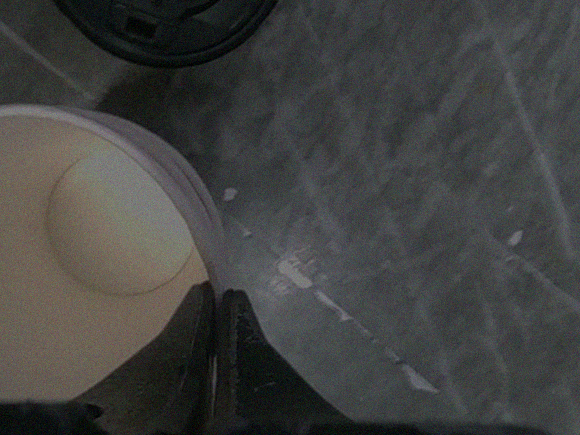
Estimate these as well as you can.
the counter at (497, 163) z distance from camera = 296 millimeters
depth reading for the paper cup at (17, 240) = 179 millimeters
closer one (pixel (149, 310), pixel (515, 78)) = pixel (149, 310)
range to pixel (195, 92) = 271 millimeters
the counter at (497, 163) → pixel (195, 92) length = 146 millimeters
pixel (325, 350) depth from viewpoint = 309 millimeters
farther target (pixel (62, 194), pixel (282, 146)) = pixel (282, 146)
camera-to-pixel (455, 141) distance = 291 millimeters
